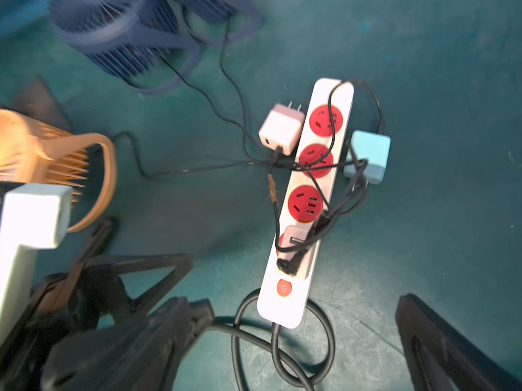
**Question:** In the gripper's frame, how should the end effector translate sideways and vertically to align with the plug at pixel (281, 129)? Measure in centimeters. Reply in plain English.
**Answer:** The alignment correction needed for the plug at pixel (281, 129) in the tool frame is 1.3cm left and 2.6cm up.

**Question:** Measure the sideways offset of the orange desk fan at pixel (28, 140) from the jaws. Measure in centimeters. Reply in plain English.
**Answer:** Laterally, the orange desk fan at pixel (28, 140) lies away from the gripper tips by 30.7cm left.

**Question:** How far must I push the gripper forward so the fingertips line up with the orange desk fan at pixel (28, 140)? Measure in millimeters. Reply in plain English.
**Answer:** Looking down the gripper's axis, the fingertips are behind the orange desk fan at pixel (28, 140) by 188mm.

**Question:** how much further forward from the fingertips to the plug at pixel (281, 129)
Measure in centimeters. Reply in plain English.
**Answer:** The approach depth from the fingertips to the plug at pixel (281, 129) is about 20.8cm.

